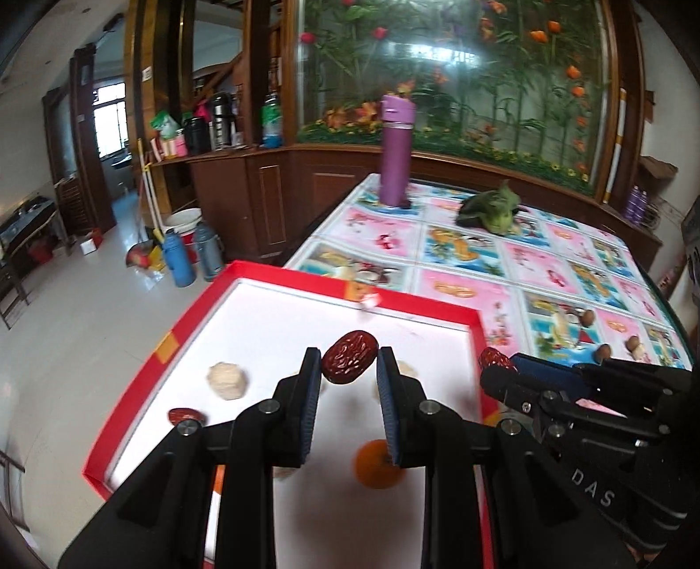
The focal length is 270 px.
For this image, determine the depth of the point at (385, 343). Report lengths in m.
The distance from the camera to the point at (385, 343) is 0.240 metres.

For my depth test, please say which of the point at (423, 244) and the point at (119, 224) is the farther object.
Looking at the point at (423, 244) and the point at (119, 224), the one further back is the point at (119, 224).

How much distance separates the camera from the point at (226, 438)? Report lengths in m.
Measured from the camera, the point at (226, 438) is 0.067 metres away.

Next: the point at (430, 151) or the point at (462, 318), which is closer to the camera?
Looking at the point at (430, 151) and the point at (462, 318), the camera sits closer to the point at (462, 318).

